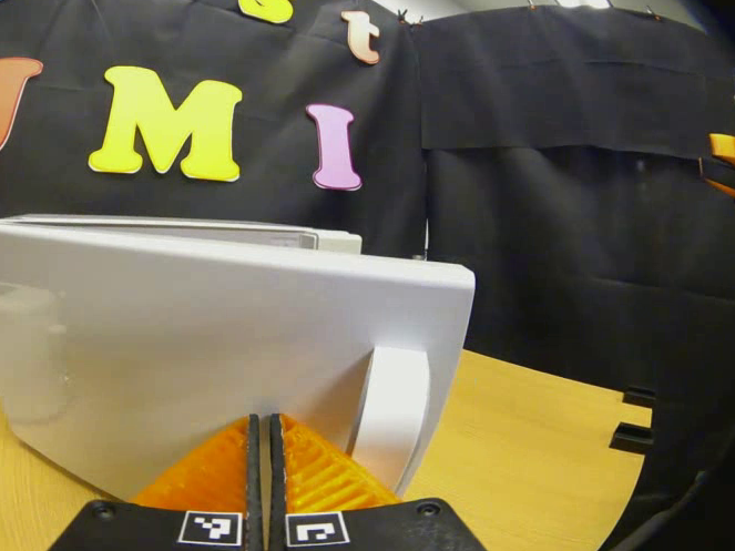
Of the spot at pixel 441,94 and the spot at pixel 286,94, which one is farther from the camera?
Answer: I'd go with the spot at pixel 441,94.
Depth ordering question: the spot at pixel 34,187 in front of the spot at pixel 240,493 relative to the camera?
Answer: no
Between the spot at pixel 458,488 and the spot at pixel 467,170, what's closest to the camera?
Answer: the spot at pixel 458,488
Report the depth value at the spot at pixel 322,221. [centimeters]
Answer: About 97.3 cm from the camera.
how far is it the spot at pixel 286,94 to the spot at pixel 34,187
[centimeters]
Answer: That's roughly 68.8 cm.
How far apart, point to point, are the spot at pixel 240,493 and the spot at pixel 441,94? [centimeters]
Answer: It comes to 145.9 cm.
